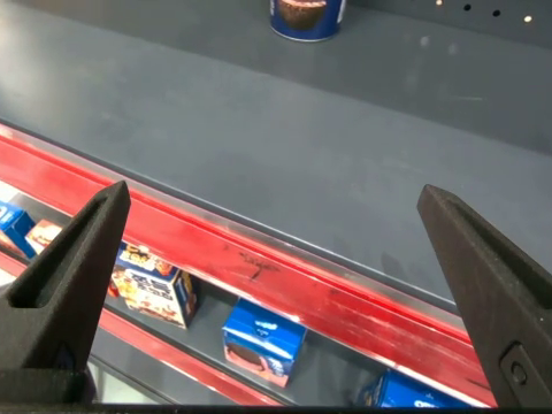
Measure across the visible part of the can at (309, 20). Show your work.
True span ≈ 6.6 cm
Edge pixels: (271, 20), (340, 20)
Span in the image = 340 − 271 = 69 px
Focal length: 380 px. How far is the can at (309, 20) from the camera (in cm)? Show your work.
Depth = focal length × true span ÷ span in the image = 380 × 6.6 ÷ 69 = 36.3 cm
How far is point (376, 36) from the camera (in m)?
0.360
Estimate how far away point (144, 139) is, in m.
0.270
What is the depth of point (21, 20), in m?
0.366
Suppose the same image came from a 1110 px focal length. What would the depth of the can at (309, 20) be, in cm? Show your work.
Depth = focal length × true span ÷ span in the image = 1110 × 6.6 ÷ 69 = 106.2 cm
